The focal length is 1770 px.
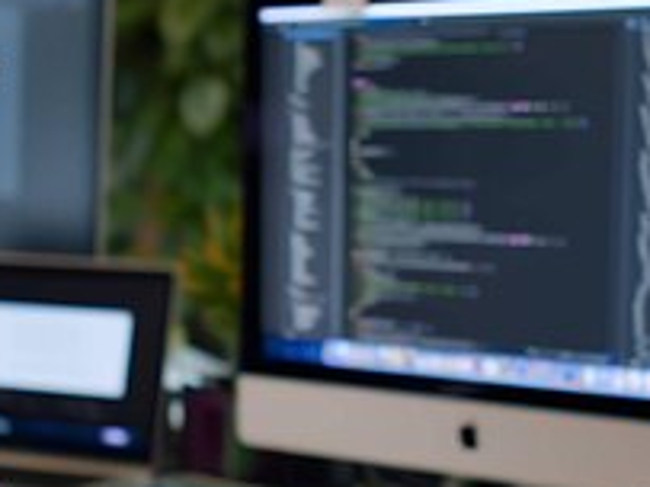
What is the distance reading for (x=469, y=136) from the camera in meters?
1.62

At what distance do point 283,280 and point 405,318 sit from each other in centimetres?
14

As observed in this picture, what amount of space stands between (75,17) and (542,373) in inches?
29.8

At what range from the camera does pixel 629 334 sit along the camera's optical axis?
5.10 feet

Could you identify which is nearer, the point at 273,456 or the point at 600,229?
the point at 600,229

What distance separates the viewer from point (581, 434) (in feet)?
5.18

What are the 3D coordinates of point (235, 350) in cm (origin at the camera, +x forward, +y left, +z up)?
(199, 10, -12)

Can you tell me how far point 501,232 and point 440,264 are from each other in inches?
2.8

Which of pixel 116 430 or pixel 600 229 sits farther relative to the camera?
pixel 116 430

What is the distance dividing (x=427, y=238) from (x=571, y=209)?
0.15 m

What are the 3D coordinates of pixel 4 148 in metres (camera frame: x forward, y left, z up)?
(2.10, 0.38, 0.11)

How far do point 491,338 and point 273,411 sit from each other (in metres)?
0.26

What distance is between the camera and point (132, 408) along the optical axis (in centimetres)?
186

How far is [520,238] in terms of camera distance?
1601 mm

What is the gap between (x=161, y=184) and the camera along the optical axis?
247 centimetres

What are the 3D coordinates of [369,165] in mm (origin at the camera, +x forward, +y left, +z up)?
(1690, -42, 75)

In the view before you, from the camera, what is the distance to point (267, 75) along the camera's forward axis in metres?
1.75

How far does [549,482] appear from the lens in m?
1.59

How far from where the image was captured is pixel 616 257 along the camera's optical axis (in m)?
1.56

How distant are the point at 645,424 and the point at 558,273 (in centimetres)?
15

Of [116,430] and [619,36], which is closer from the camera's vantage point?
[619,36]
